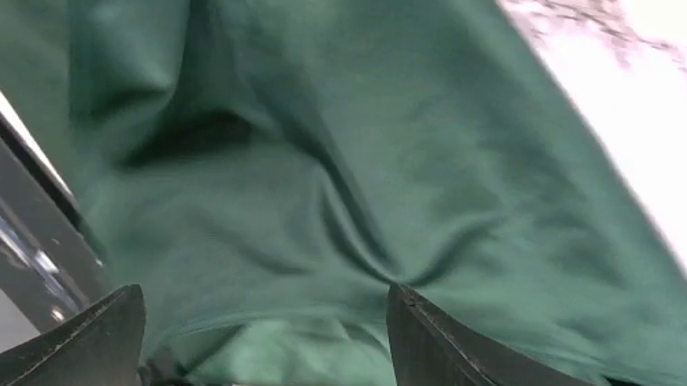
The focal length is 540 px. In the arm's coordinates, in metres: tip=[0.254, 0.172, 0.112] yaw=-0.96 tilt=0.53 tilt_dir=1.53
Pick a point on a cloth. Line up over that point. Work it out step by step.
Cloth: pixel (307, 120)
Spot straight below the gripper: (369, 158)
Offset right in the image ≈ -0.029 m
Offset up in the image ≈ 0.013 m
Image right, in the arm's axes = (cos(yaw), sin(yaw)) = (cos(-0.96), sin(-0.96)) = (0.574, -0.819)
Image up, in the arm's axes = (-sin(yaw), cos(yaw)) = (0.819, 0.574)
Move = offset right * image right + offset up * image up = -0.029 * (0.574, -0.819) + 0.013 * (0.819, 0.574) = (-0.006, 0.031) m
Goal = tip + move = (0.254, 0.172) + (-0.006, 0.031) = (0.248, 0.203) m
Length of the move = sqrt((-0.006)^2 + 0.031^2) = 0.032 m
Already lined up (within 0.02 m)? 0.032 >= 0.02, so no
